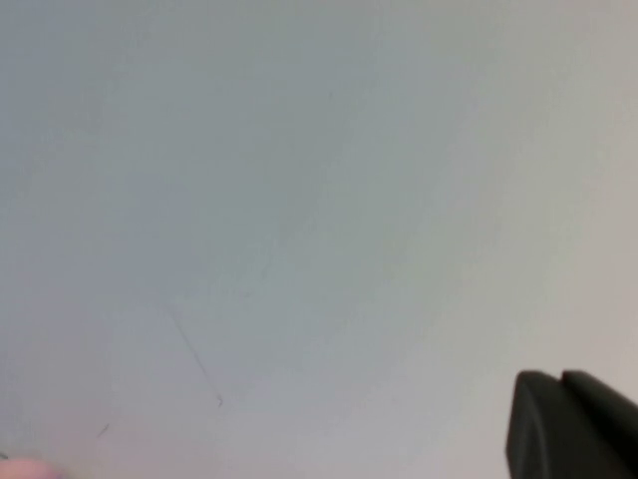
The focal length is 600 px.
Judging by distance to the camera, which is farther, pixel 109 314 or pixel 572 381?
pixel 109 314

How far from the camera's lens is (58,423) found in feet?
1.96

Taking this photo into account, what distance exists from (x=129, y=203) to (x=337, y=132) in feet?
0.63

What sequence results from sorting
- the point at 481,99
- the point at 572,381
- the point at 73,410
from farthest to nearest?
the point at 73,410 > the point at 481,99 > the point at 572,381

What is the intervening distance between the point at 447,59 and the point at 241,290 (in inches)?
9.95

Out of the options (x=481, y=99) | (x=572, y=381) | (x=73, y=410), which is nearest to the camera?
(x=572, y=381)

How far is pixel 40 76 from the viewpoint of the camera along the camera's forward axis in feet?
1.65

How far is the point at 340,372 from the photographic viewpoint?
0.53 metres

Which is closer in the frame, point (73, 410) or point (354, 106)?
point (354, 106)

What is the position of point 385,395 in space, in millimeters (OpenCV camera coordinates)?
(65, 131, 530)

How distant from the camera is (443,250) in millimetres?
491

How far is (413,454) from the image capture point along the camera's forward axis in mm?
543

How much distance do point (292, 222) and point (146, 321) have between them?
17.1 cm

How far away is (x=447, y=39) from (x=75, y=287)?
38.5 cm

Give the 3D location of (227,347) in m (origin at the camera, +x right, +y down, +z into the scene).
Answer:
(-0.075, 0.092, 0.545)

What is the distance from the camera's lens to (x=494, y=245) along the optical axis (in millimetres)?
487

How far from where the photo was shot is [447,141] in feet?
1.55

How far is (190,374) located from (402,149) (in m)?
0.28

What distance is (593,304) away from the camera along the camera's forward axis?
1.598ft

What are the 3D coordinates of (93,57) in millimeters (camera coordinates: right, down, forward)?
(-176, -153, 491)

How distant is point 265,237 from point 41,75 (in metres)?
0.23

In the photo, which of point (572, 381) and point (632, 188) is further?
point (632, 188)

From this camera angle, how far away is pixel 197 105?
0.49m
